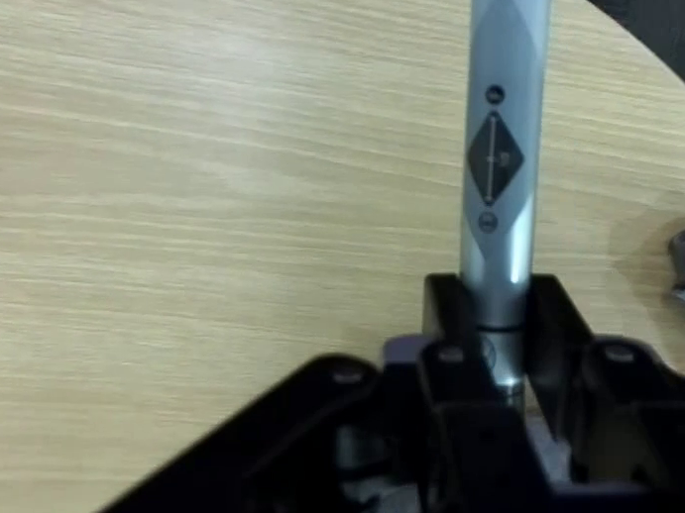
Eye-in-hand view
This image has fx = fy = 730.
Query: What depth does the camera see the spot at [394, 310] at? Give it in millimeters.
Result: About 459 mm
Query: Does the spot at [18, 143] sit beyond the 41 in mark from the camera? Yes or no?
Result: No
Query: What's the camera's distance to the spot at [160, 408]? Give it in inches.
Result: About 18.0 in
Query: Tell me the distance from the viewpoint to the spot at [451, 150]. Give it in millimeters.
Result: About 448 mm
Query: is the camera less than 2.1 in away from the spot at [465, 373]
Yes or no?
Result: No
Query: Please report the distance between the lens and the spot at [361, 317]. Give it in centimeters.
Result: About 45.8 cm
